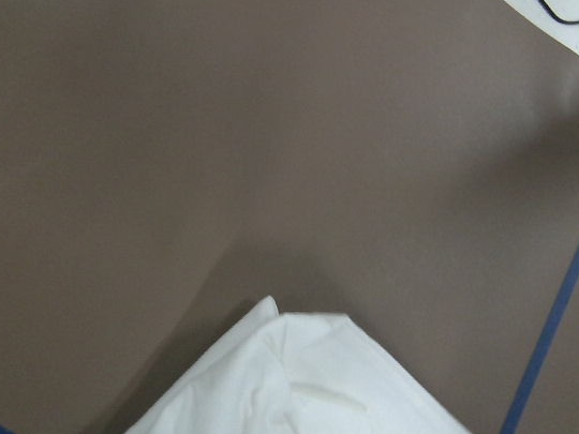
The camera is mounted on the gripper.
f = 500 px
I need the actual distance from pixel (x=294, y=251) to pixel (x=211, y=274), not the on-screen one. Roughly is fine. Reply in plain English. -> approx 5 centimeters
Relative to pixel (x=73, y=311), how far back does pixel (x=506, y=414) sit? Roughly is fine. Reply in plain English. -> Pixel (x=506, y=414) is 6 centimeters farther back.
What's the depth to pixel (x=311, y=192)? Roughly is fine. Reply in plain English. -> Its depth is about 30 centimeters.
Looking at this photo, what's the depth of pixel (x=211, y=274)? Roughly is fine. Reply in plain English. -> I'd estimate 28 centimeters.
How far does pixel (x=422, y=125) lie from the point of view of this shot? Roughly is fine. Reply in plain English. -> I'd estimate 33 centimeters.
